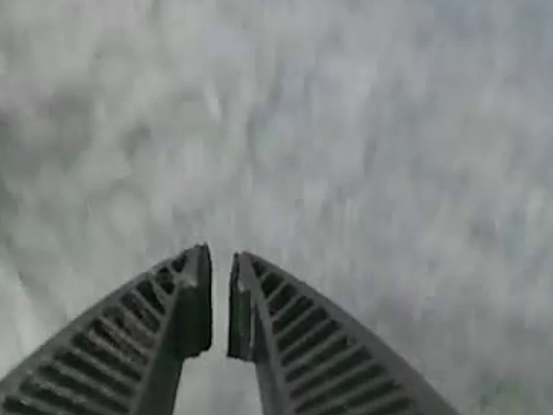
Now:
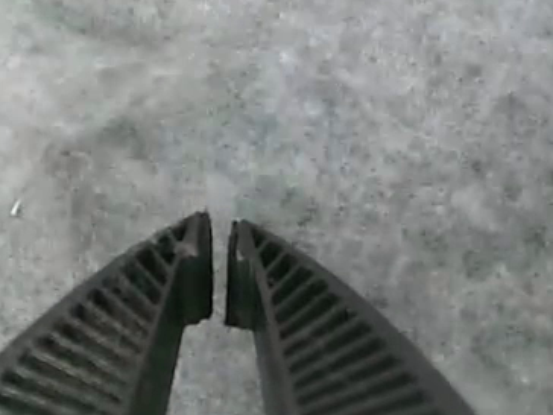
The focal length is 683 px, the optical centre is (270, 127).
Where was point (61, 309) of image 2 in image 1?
on the gripper
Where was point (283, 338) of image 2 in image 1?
on the gripper
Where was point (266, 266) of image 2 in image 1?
on the gripper
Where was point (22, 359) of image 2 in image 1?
on the gripper
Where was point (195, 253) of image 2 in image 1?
on the gripper
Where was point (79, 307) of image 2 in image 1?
on the gripper
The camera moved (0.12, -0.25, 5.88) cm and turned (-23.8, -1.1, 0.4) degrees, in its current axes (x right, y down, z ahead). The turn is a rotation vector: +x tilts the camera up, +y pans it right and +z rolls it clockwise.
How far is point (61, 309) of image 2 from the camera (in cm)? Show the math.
Match in image 1: it moves with the camera, so can't triangulate
Depth: about 10.2 cm
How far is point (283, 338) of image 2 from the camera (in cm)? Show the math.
Match in image 1: it moves with the camera, so can't triangulate
Depth: about 10.0 cm
